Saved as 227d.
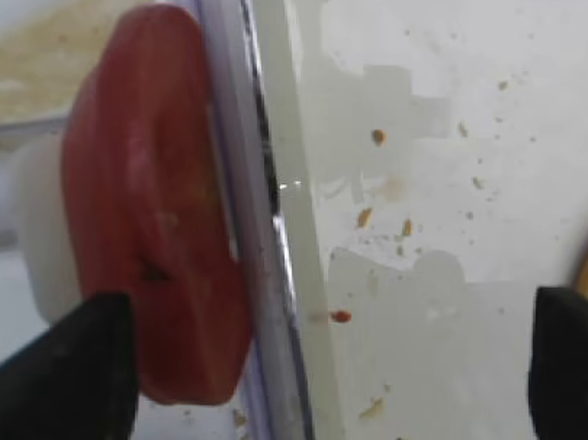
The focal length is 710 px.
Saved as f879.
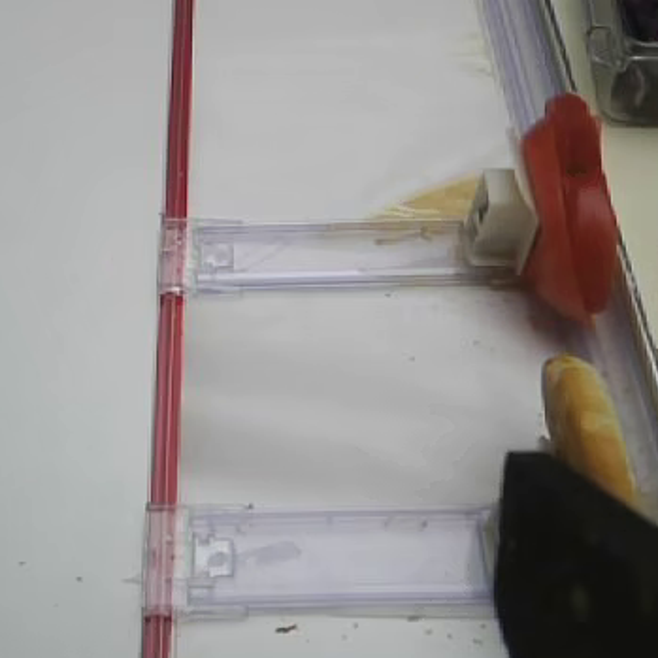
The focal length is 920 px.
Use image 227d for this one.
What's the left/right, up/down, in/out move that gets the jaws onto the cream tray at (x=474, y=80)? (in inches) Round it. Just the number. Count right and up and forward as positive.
+2, +1, +4
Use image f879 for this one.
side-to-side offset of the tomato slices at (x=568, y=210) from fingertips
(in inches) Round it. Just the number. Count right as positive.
+5
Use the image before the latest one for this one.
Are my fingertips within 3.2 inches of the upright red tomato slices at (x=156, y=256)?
Yes.
